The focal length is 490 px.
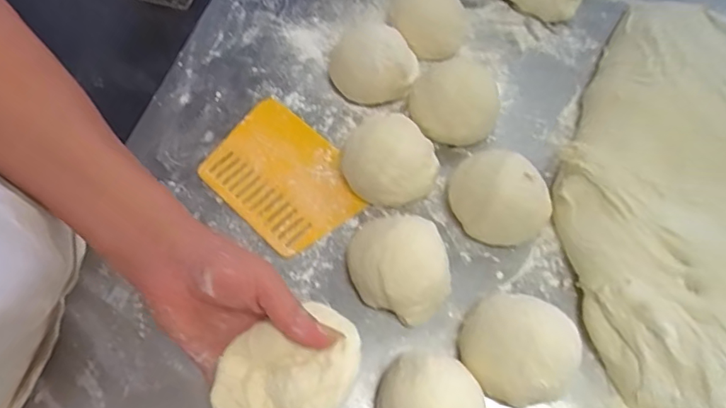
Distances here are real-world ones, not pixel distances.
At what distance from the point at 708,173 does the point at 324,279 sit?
341mm

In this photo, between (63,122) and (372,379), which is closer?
(63,122)

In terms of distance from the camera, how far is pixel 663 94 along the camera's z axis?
0.452m

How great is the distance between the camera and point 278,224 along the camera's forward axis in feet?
1.518

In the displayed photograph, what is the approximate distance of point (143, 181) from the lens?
333mm

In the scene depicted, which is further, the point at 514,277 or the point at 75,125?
the point at 514,277

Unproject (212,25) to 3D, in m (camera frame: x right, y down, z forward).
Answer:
(-0.180, -0.212, 0.581)

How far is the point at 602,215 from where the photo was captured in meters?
0.420

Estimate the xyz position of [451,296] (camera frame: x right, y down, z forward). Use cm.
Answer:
(7.7, 8.0, 42.8)

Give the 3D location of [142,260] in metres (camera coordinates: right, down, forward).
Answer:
(-0.145, 0.037, 0.319)

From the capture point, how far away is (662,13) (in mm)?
522

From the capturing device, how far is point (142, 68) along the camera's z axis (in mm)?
1823

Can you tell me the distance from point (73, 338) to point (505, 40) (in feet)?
1.742

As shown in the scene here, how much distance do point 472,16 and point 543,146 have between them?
0.183 metres

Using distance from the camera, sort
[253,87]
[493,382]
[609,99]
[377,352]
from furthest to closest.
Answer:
[253,87]
[609,99]
[377,352]
[493,382]

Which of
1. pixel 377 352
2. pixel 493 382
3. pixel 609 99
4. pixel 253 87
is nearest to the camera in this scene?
pixel 493 382

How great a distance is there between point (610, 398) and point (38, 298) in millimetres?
418

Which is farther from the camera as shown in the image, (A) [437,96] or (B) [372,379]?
(A) [437,96]

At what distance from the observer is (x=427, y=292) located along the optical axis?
395mm

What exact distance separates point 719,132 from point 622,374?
22.8 centimetres

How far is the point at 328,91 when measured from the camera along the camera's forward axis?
0.531m

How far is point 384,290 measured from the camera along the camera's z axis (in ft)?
1.297

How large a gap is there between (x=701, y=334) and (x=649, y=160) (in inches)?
5.79
